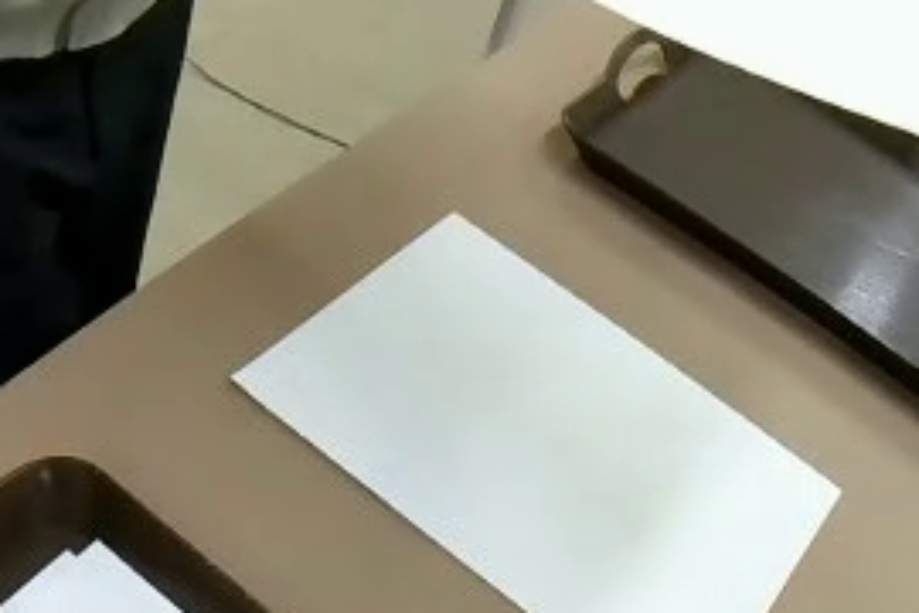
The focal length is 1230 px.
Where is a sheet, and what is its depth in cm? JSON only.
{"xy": [587, 475], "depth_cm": 66.3}
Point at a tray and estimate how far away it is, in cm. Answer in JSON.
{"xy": [852, 216], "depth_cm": 88.0}
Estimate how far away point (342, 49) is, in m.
2.391
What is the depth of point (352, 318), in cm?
68.5
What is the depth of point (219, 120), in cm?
215.6
